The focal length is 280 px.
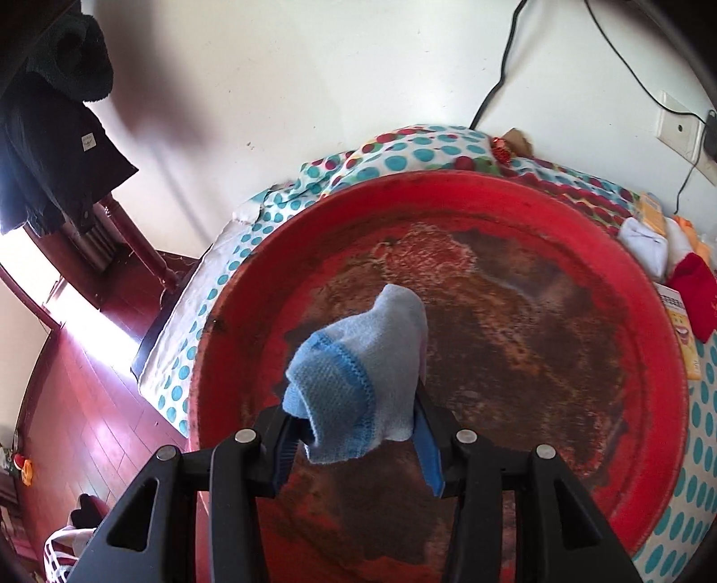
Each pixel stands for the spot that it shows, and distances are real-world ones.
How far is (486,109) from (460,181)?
20.8 centimetres

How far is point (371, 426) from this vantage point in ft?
0.299

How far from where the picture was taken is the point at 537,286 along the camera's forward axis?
179mm

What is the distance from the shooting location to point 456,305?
18.3cm

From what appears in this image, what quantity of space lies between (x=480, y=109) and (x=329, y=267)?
0.332 metres

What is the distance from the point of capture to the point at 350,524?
0.114 m

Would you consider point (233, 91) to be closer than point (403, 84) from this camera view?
No

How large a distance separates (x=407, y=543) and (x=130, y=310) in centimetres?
172.4

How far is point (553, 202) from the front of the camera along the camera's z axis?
0.599ft

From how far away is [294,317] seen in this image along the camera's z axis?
0.647 feet

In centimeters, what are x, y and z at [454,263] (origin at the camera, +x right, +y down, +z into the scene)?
(7.9, -3.6, 20.5)

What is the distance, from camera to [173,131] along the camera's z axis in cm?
51.8

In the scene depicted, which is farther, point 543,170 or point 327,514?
point 543,170

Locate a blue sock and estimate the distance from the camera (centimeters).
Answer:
(359, 372), 8.8 centimeters

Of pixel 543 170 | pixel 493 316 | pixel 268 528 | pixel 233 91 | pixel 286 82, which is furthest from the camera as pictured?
pixel 233 91

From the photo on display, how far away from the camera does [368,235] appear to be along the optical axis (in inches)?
9.24

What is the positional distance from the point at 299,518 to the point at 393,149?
1.185 ft

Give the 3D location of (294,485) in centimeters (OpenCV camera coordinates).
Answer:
(-3.4, 10.0, 13.1)

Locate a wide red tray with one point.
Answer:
(641,359)
